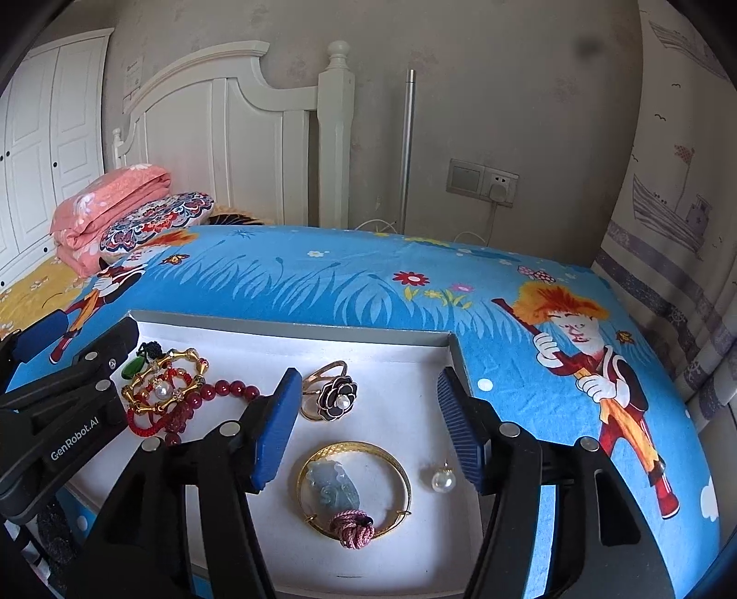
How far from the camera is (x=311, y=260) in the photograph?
0.350 m

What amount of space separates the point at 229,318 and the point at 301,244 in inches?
8.07

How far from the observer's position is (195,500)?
111 millimetres

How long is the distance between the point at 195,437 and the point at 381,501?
12.3 cm

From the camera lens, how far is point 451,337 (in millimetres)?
198

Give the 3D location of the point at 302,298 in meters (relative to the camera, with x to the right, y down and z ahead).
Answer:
(-0.069, -0.006, 0.283)

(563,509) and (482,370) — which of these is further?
(482,370)

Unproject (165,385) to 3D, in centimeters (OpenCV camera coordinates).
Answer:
(-15.6, 6.1, 16.9)

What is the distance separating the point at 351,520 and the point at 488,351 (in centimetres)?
18.0

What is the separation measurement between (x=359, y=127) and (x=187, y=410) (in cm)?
74.2

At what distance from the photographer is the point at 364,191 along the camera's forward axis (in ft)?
2.448

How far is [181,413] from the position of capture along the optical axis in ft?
0.488

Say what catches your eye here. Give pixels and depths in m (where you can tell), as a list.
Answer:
- white tray (296, 333): 0.205 m
- pearl earring (443, 480): 0.137 m
- camellia ring (334, 391)

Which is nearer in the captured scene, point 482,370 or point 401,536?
point 401,536

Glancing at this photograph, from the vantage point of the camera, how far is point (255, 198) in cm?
82.7

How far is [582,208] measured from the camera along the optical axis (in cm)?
54.5

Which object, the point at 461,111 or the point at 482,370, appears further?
the point at 461,111

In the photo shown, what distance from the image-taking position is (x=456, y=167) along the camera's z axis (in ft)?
2.059
